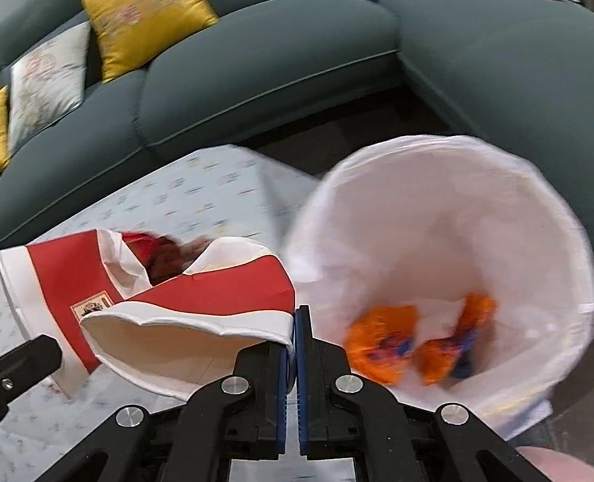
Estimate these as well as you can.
Taking depth into account, what's the distance between the bin seen at (562, 218) and the point at (372, 159), in cm? Roughly is fine. Leave out the unit.
18
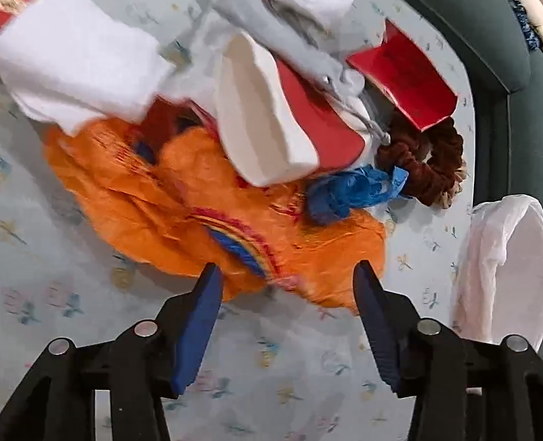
Taking depth into account, what's the distance between the point at (413, 295) and the orange wrapper seen at (204, 212), in cm? Roughly is fine. Leave out the unit.
19
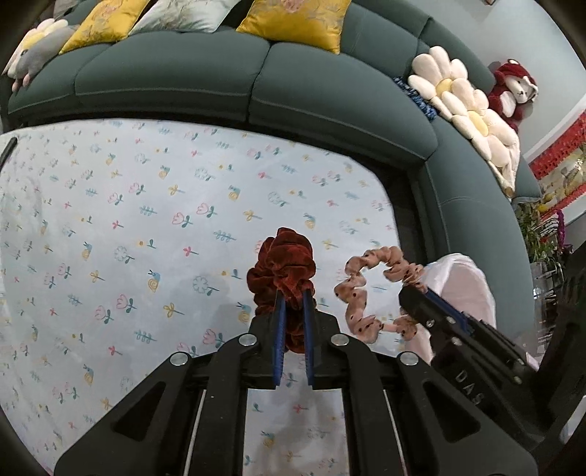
Taking depth into account, what's the distance between the floral-clothed table seen at (147, 220) and the rust-red velvet scrunchie seen at (281, 273), in cm? Roughly is fine. Leave out the unit.
18
